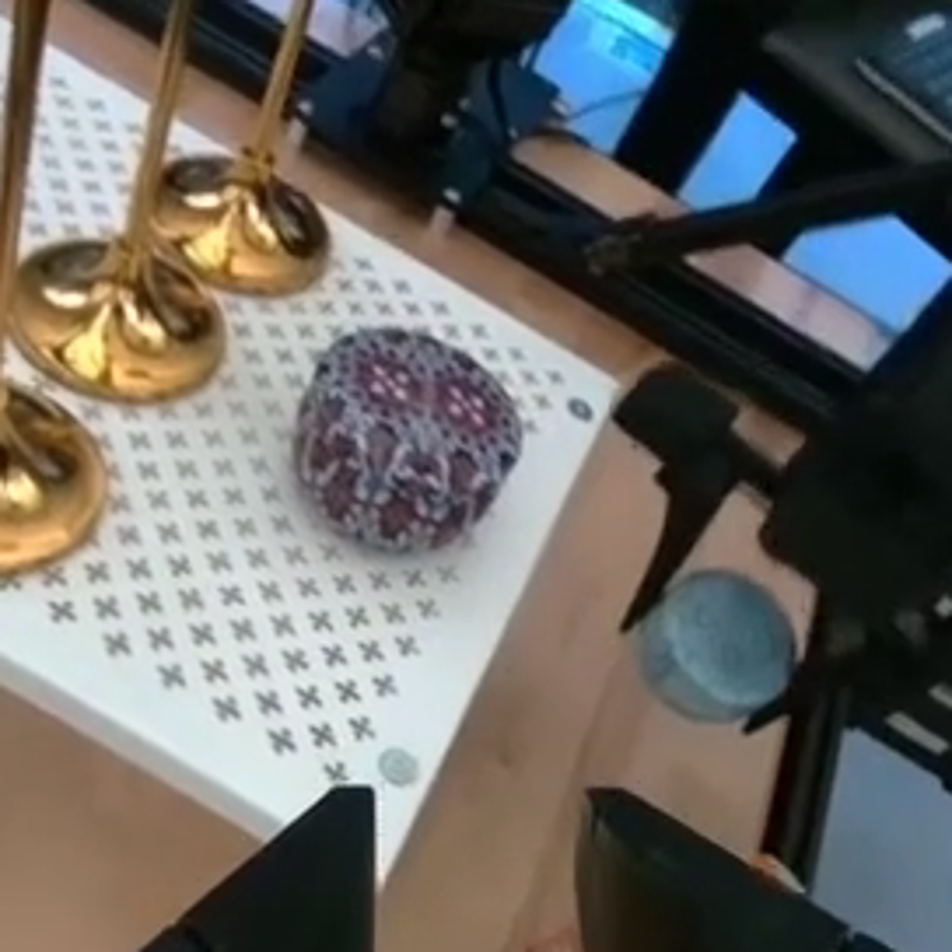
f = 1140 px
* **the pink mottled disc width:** 5.8 centimetres
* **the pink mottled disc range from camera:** 30.7 centimetres
